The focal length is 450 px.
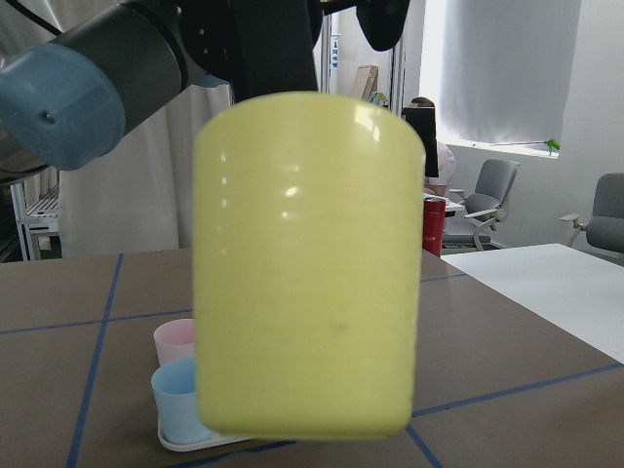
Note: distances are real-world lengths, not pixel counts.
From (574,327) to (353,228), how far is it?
3.709 feet

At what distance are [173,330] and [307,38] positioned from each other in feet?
1.794

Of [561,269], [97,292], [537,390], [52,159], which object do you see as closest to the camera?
[52,159]

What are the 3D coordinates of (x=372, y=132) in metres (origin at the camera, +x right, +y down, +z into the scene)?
(0.016, -0.027, 0.119)

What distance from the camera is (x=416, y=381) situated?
2.194 feet

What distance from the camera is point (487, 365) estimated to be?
0.711m

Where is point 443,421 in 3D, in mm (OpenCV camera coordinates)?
(168, 245, 584)

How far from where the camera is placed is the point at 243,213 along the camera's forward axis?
113mm

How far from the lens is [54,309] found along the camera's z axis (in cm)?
88.7

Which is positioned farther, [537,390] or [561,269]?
[561,269]

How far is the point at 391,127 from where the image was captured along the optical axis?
0.407 feet

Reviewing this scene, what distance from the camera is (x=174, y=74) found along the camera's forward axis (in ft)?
1.172

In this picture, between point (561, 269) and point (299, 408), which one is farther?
point (561, 269)

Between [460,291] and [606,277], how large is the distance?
0.657 meters

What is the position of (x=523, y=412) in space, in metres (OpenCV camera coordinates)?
(0.281, 0.241, 0.602)

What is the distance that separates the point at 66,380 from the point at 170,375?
0.737ft

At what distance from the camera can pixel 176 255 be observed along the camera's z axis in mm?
1198

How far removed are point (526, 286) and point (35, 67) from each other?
128.1 centimetres

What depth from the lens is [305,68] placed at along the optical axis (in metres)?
0.181

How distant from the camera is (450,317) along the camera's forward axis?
86.9 cm

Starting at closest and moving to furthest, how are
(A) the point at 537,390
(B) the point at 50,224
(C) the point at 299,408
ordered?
1. (C) the point at 299,408
2. (A) the point at 537,390
3. (B) the point at 50,224

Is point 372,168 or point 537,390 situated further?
point 537,390

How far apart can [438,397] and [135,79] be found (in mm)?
550
